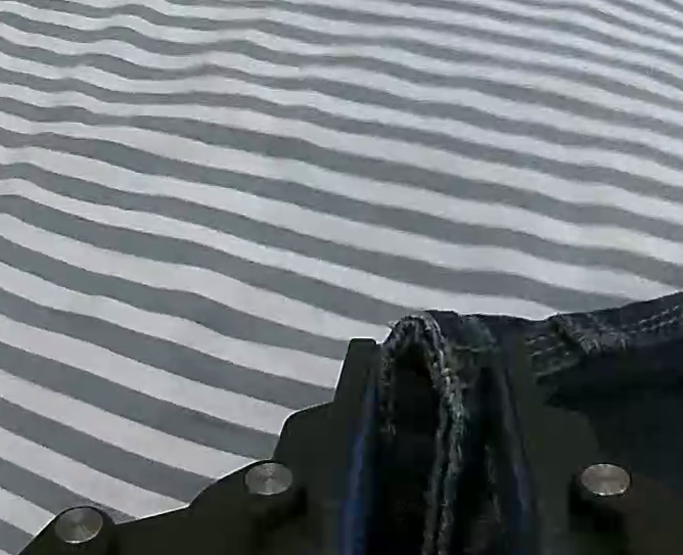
distance camera to pixel (x=149, y=245):
21 cm.
the striped bed at (x=327, y=116) camera depth:
24 cm.
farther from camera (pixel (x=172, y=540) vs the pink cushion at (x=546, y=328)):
Not found.
